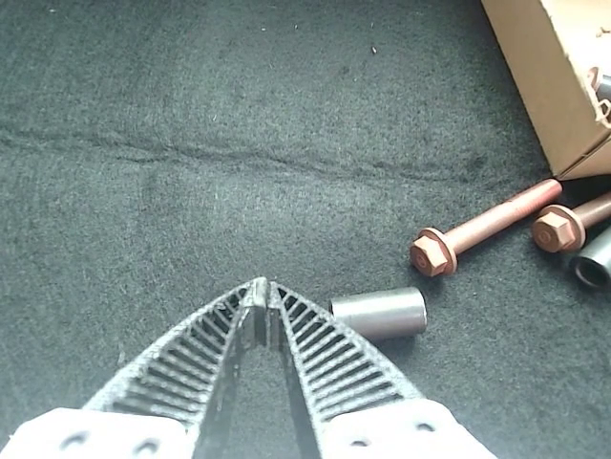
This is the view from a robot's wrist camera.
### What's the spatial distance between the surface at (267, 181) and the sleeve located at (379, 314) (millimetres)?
73 millimetres

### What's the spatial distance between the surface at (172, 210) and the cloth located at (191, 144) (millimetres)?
32 millimetres

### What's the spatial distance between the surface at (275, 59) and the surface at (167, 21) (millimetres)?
60 millimetres

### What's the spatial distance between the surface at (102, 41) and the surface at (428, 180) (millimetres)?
170 millimetres

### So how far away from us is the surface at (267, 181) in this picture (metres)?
0.184 metres

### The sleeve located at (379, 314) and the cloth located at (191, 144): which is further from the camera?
the cloth

